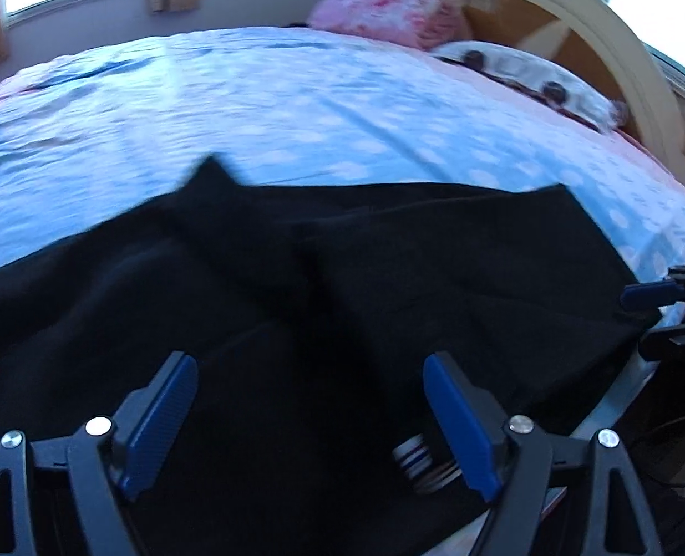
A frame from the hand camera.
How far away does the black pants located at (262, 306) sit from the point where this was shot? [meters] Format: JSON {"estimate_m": 0.148}
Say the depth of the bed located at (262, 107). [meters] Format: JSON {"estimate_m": 0.349}
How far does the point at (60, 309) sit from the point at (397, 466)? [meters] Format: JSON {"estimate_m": 0.162}
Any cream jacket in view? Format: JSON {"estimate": false}
